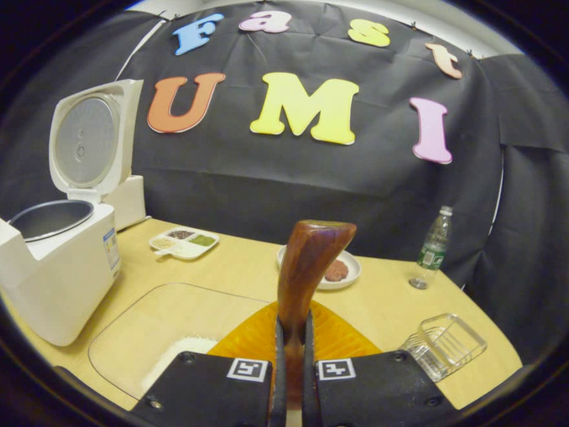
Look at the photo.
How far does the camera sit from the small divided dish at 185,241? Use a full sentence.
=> Relative to the camera, the small divided dish at 185,241 sits at a depth of 20.4 inches.
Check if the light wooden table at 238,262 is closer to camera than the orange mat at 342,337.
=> no
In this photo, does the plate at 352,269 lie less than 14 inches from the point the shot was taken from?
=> no
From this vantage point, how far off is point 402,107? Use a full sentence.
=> Judging by eye, point 402,107 is 24.8 inches from the camera.
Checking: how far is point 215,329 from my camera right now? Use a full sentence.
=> The estimated depth of point 215,329 from the camera is 9.7 inches.
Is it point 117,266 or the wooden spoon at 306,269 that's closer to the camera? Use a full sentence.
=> Out of point 117,266 and the wooden spoon at 306,269, closest to the camera is the wooden spoon at 306,269.
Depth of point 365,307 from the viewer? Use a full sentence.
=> From where the picture was taken, point 365,307 is about 13.6 inches away.
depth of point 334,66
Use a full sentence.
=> The distance from the camera to point 334,66 comes out to 24.2 inches.
